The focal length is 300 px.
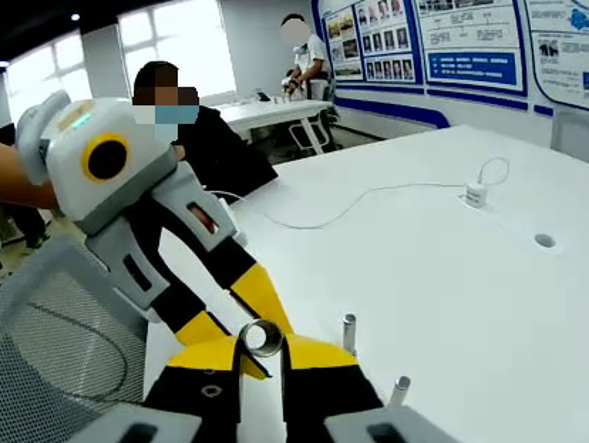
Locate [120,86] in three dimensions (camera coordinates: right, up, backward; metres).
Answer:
(-2.618, 2.027, -3.655)

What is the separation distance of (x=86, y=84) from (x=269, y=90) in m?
2.970

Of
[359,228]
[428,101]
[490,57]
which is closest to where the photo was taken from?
[359,228]

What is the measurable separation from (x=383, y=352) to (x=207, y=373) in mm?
255

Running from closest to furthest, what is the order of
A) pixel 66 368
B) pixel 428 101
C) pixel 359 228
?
pixel 66 368 → pixel 359 228 → pixel 428 101

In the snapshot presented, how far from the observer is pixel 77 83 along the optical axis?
337.5cm

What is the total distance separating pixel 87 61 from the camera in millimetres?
3312

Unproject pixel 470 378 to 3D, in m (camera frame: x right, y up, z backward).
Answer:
(0.173, -0.154, -0.227)

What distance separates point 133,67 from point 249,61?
1.841 metres

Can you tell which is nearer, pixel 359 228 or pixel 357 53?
pixel 359 228

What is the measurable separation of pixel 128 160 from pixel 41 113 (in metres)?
0.065

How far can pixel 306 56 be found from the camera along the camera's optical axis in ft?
8.640

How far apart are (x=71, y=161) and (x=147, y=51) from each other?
189.16 inches

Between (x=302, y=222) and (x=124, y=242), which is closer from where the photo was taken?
(x=124, y=242)

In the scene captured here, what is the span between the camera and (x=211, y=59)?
3972mm

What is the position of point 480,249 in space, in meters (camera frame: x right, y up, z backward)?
(0.285, -0.049, -0.396)

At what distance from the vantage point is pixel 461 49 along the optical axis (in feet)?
6.372

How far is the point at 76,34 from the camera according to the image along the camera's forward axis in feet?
9.972

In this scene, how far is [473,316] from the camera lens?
0.293 metres

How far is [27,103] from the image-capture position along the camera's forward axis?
313.1cm

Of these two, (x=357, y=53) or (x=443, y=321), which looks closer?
(x=443, y=321)

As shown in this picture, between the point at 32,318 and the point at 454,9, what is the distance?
292.0cm

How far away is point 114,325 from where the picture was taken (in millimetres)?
331
